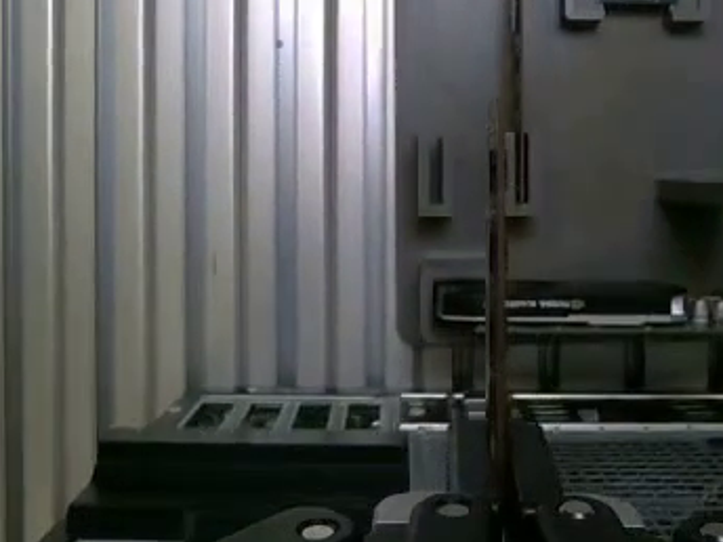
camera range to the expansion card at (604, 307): 0.294 meters
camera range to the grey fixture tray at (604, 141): 0.357 meters
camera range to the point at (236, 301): 0.378 meters
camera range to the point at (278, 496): 0.235 meters
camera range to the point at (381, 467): 0.240 meters
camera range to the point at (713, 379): 0.375 meters
